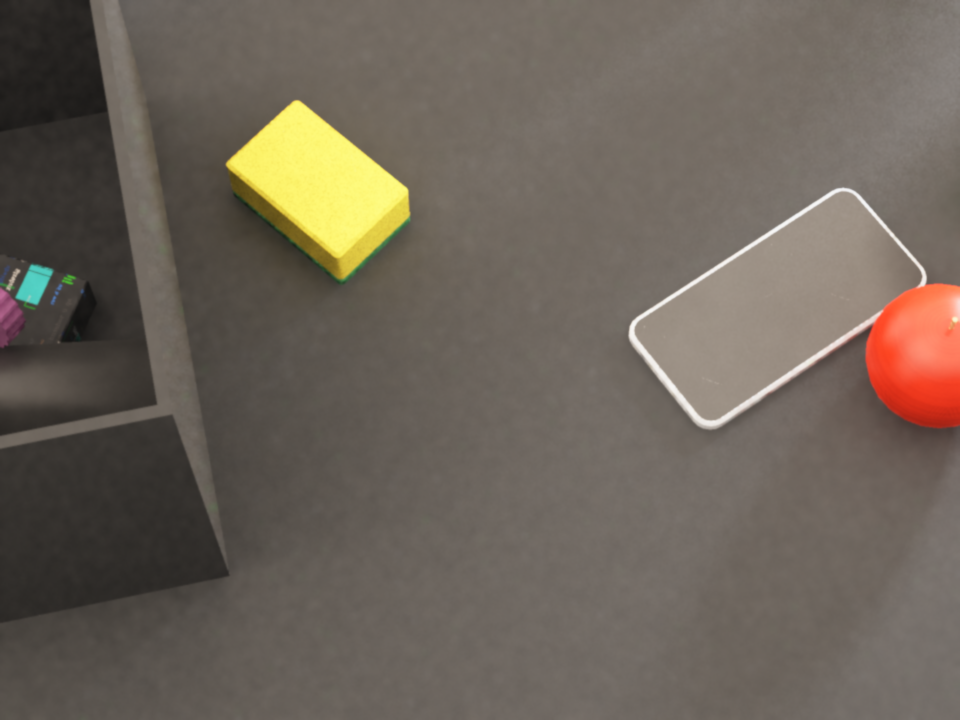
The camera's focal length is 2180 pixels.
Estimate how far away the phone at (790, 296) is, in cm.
127.4
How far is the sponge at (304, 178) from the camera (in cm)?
122.7
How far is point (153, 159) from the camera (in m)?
1.22
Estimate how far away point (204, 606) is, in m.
1.15
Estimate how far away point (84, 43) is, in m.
1.20
